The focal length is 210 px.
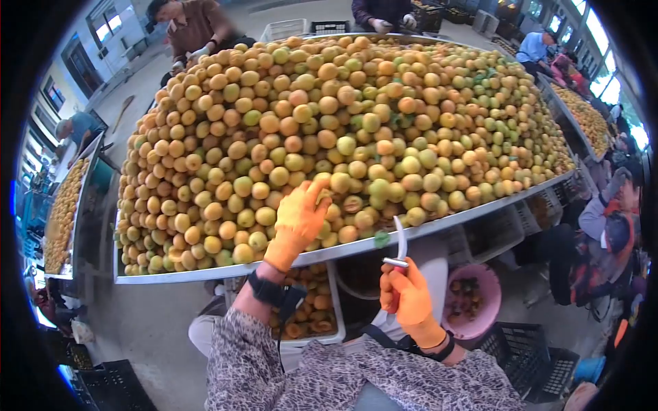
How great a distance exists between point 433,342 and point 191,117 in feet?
2.23

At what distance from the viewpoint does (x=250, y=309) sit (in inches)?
10.80

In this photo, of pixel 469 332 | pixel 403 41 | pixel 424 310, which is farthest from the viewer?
pixel 403 41

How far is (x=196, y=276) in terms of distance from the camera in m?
0.40

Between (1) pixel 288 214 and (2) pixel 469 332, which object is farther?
(2) pixel 469 332

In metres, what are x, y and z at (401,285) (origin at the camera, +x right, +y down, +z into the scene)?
(0.095, 0.118, 0.282)

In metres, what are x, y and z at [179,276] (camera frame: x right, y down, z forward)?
(-0.397, 0.181, 0.394)

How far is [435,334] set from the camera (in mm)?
254

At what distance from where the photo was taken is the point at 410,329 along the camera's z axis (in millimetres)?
268

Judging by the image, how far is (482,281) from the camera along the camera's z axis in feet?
2.36

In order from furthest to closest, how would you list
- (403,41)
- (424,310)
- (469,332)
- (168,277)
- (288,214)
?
1. (403,41)
2. (469,332)
3. (168,277)
4. (288,214)
5. (424,310)

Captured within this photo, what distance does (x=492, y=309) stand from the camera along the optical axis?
26.20 inches

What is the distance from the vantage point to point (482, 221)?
0.76 meters

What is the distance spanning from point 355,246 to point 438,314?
28.8cm

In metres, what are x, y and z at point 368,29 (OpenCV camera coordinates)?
(0.176, -0.998, 0.873)

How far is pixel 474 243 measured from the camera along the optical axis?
0.84 m

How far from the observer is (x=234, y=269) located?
411 millimetres

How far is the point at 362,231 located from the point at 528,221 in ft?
2.73

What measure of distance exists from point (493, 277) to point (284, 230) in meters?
0.92

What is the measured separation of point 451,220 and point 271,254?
411 millimetres

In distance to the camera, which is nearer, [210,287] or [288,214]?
[288,214]

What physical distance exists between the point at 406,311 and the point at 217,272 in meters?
0.40
